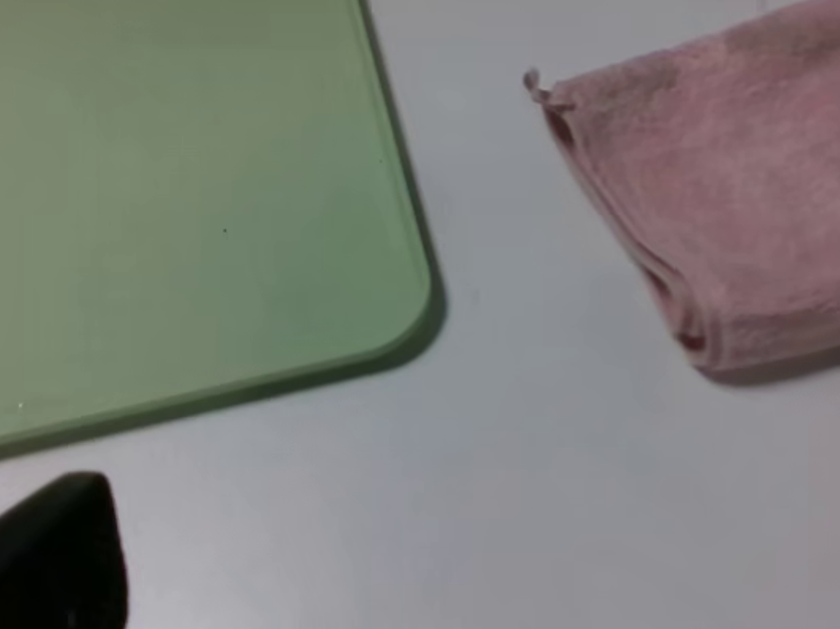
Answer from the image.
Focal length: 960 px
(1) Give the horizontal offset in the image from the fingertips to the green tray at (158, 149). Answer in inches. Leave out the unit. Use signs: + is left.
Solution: 6.2
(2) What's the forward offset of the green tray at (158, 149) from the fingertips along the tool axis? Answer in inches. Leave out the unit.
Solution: 14.1
